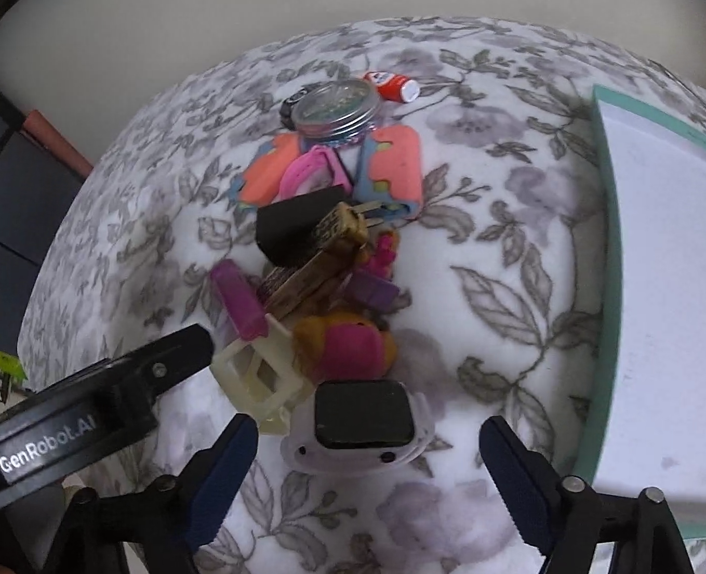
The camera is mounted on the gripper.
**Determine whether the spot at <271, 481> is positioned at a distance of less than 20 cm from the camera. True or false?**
True.

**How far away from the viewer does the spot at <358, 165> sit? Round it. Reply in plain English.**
From the lens, the spot at <358, 165> is about 20 cm away.

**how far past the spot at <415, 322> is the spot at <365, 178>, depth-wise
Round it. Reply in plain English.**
The front-to-back separation from the spot at <415, 322> back to the spot at <365, 178> is 3 cm.

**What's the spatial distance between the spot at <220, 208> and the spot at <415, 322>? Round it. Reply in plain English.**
The straight-line distance between the spot at <220, 208> and the spot at <415, 322> is 19 cm.

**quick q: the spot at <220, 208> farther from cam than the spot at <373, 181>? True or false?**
True.

